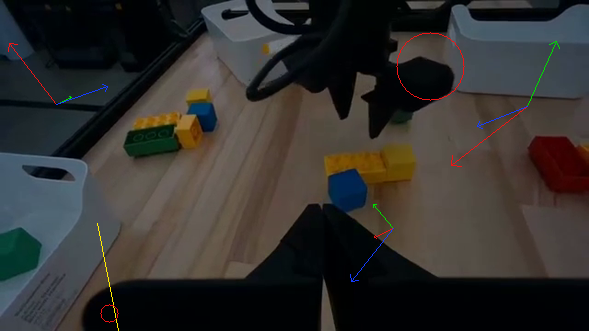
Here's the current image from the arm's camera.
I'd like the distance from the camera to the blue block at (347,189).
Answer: Depth: 29.0 centimetres.
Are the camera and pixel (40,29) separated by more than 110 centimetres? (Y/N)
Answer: Y
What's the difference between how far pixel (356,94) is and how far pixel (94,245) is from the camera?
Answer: Something like 18.5 centimetres.
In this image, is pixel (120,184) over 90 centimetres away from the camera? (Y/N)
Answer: N
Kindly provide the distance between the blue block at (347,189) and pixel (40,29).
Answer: Looks like 316.9 centimetres.
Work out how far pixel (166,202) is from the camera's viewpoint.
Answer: The depth is 33.2 centimetres.
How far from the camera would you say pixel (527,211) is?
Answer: Pixel (527,211) sits about 29.3 centimetres away.
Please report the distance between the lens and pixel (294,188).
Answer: Approximately 33.4 centimetres.
